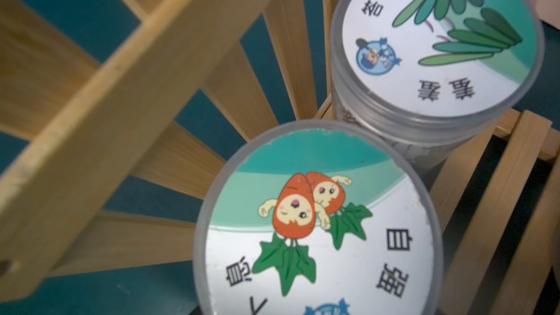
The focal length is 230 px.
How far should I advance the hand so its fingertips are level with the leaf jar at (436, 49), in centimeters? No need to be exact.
4 centimeters
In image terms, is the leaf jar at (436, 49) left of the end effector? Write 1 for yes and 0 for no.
0
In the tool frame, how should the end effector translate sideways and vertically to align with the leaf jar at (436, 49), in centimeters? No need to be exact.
5 centimeters to the right, 9 centimeters up
